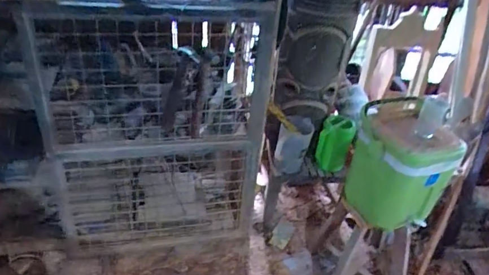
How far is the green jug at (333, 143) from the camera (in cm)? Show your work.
Endpoints: (343, 116), (323, 171)
True size: about 25.0 cm
Size in the image = sqrt((343 - 323)^2 + (171 - 116)^2) = 59 px
Focal length: about 400 px
Depth = focal length * true size / size in the image = 400 * 25.0 / 59 = 169.5 cm
